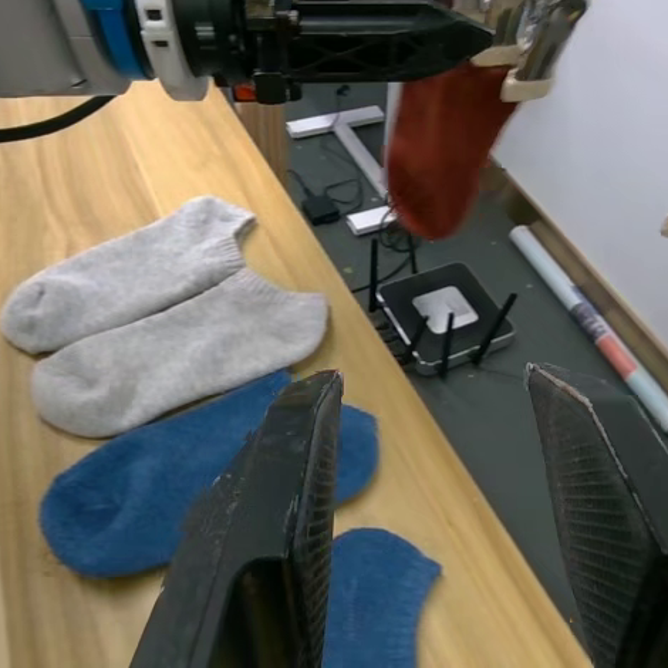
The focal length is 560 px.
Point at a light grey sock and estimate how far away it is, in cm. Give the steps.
Position in the image: (139, 273)
Opposite edges: (6, 336), (253, 219)
Span in the image = sqrt((253 - 6)**2 + (336 - 219)**2) = 273 px
Real span ~ 18.7 cm
Distance from the camera = focal length * real span / span in the image = 560 * 18.7 / 273 = 38.4 cm
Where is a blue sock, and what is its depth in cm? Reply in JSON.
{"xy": [114, 510], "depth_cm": 28.7}
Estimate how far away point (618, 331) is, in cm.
121.7
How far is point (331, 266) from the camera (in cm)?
42.2
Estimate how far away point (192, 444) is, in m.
0.312
